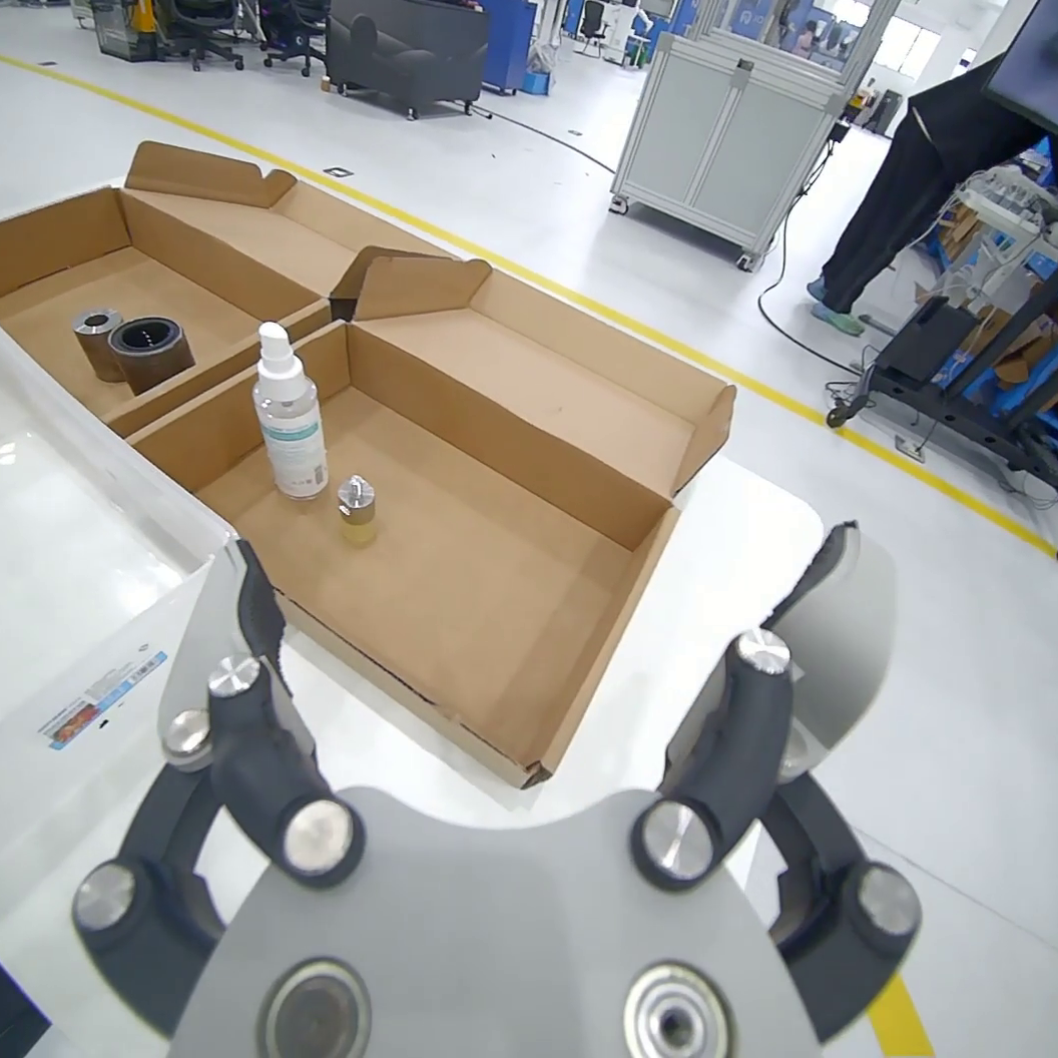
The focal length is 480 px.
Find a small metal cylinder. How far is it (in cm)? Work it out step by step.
Location: (93, 343)
Endpoints: (96, 309), (99, 378)
Size in pixels = sqrt((99 - 96)^2 + (378 - 309)^2) = 69 px
Actual size: about 5.7 cm
Distance from the camera = focal length * actual size / size in pixels = 480 * 5.7 / 69 = 39.7 cm
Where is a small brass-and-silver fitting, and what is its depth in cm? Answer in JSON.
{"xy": [356, 509], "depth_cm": 33.3}
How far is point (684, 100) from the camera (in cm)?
206.6
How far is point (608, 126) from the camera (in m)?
3.703
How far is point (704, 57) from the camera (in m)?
1.939
